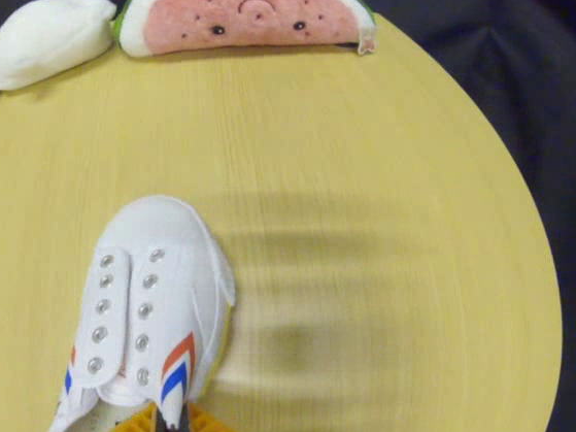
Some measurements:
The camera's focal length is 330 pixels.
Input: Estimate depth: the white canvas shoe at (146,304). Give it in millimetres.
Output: ~140 mm.
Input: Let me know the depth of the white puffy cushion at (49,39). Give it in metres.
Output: ~0.252 m.
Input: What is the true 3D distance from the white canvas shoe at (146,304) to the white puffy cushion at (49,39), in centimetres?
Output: ~35.8 cm.
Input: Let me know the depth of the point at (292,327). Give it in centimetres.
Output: ~19.7 cm.
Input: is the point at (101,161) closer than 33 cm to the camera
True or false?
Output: True.
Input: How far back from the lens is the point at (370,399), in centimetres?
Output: ~17.8 cm.
